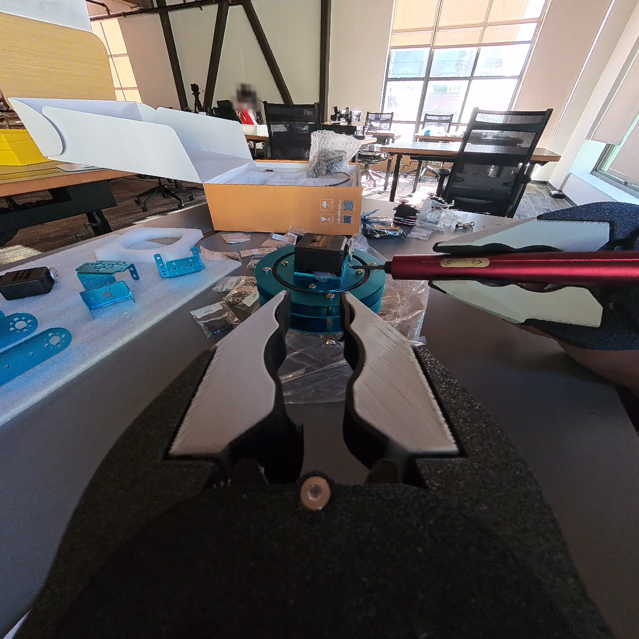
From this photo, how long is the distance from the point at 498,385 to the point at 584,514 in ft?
0.320

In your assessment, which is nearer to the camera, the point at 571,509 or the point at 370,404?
the point at 370,404

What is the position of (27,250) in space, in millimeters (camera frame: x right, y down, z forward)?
(-2354, -559, 2158)

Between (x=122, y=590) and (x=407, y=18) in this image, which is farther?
(x=407, y=18)

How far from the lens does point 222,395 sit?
7.6 centimetres

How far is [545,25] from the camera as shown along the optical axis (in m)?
4.012

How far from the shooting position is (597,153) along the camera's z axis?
12.566ft

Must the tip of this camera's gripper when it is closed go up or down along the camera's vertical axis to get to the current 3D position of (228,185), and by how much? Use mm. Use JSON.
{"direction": "up", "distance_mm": 225}

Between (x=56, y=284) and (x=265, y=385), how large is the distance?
43.0 centimetres

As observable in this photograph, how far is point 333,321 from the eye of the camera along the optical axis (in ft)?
0.708

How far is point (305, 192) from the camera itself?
47.4 cm

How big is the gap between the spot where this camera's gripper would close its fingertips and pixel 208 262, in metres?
0.316

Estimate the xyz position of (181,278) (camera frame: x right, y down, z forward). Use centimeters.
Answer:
(-19.1, -5.7, 37.2)

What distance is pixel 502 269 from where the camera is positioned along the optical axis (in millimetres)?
178

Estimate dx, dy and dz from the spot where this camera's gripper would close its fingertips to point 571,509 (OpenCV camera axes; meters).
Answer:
(0.155, 0.131, 0.012)

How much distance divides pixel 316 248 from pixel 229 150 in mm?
691

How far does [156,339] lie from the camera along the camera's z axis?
0.276 metres

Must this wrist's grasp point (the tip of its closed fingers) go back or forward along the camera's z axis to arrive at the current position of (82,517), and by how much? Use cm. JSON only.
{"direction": "back", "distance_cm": 10.1}

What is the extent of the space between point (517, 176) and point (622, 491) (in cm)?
235.9

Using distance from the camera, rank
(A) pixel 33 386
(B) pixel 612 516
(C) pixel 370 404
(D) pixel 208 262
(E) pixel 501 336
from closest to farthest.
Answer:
(C) pixel 370 404
(B) pixel 612 516
(A) pixel 33 386
(E) pixel 501 336
(D) pixel 208 262

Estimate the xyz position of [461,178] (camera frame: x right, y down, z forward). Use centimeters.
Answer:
(106.6, -105.9, 201.9)

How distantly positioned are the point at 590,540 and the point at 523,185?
246.0 centimetres

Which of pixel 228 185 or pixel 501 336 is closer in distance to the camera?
pixel 501 336

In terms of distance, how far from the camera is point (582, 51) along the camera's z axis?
13.061 feet

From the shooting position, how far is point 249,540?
0.045 metres

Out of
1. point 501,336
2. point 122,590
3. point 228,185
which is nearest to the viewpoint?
point 122,590

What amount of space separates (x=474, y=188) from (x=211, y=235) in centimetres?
219.8
